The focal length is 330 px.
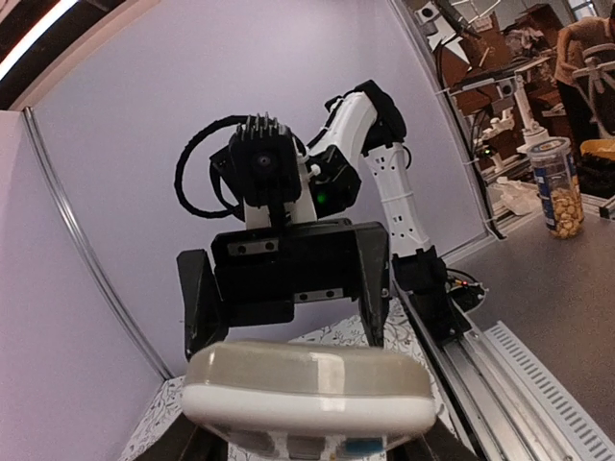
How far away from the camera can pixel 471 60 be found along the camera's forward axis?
295.6cm

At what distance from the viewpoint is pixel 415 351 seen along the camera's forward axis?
0.529 m

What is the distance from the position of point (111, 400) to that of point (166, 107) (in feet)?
2.464

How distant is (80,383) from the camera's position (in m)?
0.589

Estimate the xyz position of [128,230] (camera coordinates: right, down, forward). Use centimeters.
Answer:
(-47.7, 1.3, 80.1)

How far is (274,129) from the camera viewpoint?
17.1 cm

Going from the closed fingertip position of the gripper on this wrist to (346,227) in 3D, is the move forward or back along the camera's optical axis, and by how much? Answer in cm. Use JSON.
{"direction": "forward", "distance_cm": 12.1}

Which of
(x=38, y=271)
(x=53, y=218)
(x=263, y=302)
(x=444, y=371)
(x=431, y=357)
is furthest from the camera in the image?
(x=53, y=218)

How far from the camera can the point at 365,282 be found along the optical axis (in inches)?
6.90

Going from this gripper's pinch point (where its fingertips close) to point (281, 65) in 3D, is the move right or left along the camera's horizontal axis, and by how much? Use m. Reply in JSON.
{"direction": "left", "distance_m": 0.056}

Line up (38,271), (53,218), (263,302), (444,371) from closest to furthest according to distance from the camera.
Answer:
(263,302) → (444,371) → (38,271) → (53,218)

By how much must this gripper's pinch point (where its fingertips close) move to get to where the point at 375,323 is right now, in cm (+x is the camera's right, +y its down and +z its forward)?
(3.5, -0.3, 6.4)

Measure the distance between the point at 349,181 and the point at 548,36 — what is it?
438.8cm

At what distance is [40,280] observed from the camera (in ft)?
2.015

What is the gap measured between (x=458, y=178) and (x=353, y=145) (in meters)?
0.454

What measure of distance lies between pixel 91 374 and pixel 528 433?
2.882ft

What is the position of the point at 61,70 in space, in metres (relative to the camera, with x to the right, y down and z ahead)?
(-1.862, -1.190, 1.832)

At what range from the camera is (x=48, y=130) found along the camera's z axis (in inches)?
29.19

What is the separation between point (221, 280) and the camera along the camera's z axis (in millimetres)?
230

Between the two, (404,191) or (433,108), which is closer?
(404,191)

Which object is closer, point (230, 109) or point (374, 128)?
point (374, 128)

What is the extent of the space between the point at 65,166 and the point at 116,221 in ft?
0.788

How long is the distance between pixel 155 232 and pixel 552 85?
406.4 centimetres

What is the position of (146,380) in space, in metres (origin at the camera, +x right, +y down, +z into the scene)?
(-0.460, 0.449, 0.806)

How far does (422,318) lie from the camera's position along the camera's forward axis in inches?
23.32

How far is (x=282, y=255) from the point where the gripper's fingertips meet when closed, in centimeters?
13.0
